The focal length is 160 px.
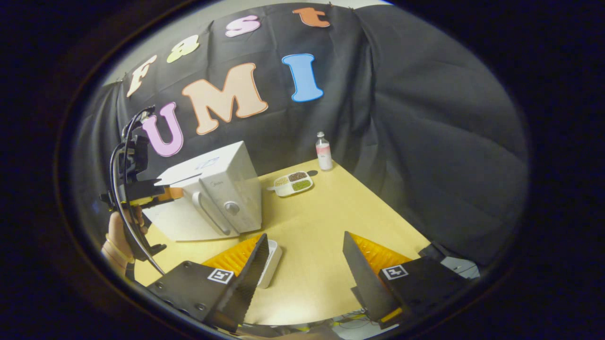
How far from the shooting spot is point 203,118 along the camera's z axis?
1.839ft

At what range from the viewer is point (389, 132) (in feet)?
2.462

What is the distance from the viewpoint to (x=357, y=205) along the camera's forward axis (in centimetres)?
44.5

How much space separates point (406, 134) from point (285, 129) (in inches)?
25.55

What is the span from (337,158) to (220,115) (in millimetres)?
681

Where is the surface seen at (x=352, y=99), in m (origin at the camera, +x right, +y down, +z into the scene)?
(0.283, -0.475, 0.720)

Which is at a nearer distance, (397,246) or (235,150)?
(397,246)

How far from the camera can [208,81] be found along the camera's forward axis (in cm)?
47.0

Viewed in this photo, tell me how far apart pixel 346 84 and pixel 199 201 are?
85.4 centimetres

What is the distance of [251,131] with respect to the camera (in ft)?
2.204

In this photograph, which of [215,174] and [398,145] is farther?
[398,145]

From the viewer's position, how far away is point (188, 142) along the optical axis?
1.936ft

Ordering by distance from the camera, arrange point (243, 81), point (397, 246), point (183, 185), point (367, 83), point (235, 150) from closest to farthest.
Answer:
point (397, 246)
point (183, 185)
point (235, 150)
point (243, 81)
point (367, 83)

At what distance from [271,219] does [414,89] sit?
0.919m

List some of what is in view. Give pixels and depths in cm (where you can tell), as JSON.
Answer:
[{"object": "food tray", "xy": [293, 183], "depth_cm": 63.8}, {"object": "white dish", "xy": [270, 262]}]

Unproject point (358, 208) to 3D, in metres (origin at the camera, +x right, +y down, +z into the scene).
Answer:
(0.169, 0.119, 0.430)

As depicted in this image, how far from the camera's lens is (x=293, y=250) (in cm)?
34.8

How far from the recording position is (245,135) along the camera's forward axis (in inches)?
26.44
